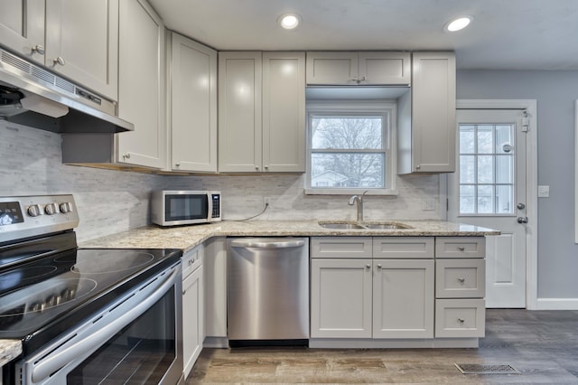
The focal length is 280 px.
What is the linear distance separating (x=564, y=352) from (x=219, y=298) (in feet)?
8.22

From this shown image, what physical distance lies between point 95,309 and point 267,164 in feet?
5.52

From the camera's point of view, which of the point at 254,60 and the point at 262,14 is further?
the point at 254,60

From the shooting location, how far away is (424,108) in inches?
91.7

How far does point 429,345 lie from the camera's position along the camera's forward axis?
207 cm

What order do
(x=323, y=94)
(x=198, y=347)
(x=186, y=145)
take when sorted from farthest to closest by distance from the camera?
(x=323, y=94)
(x=186, y=145)
(x=198, y=347)

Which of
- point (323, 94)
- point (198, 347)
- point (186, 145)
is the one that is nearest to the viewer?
point (198, 347)

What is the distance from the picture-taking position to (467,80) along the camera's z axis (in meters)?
2.73

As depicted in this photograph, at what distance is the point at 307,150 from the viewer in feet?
8.96

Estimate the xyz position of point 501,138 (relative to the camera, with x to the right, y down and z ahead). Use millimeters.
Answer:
(2053, -519, 2738)

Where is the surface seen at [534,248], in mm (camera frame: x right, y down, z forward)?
(2342, 539, 2709)

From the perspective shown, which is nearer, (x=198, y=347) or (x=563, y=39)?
(x=198, y=347)

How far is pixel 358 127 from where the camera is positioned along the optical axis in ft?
9.09

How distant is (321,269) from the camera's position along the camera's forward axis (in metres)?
2.04

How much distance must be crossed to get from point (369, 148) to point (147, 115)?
76.1 inches

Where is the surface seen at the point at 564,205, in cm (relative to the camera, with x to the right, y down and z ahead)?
(266, 13, 273)

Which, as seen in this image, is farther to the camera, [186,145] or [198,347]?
[186,145]

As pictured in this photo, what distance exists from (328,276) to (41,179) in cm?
175

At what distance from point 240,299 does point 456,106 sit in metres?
2.60

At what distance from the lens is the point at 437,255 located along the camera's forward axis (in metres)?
2.01

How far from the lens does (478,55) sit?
243 cm

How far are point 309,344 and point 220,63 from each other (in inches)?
90.5

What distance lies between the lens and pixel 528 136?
107 inches
